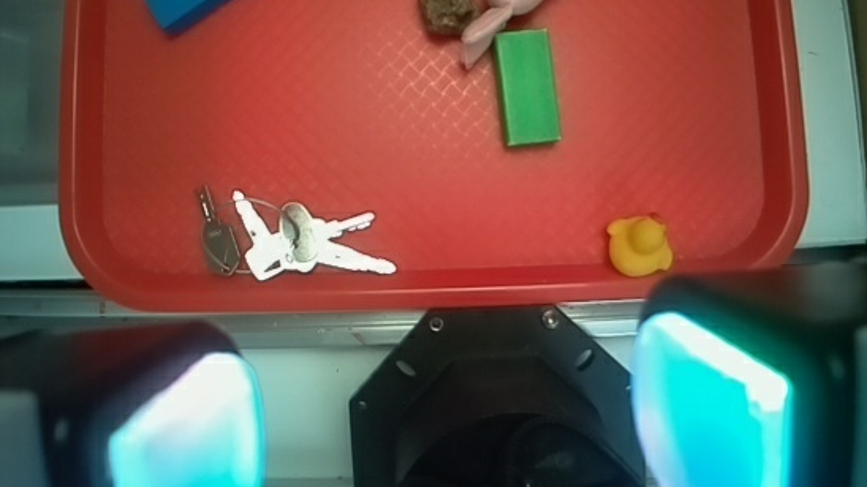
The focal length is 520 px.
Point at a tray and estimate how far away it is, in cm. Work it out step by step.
Location: (336, 130)
Edge pixels: (64, 50), (792, 41)
Size in pixels = √((792 - 64)² + (50 - 41)²) = 728 px
True size ≈ 40.7 cm
Distance = focal length × true size / size in pixels = 520 × 40.7 / 728 = 29.1 cm
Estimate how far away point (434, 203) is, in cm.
28.8
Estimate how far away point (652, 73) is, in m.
0.29
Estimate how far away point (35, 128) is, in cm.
29.6
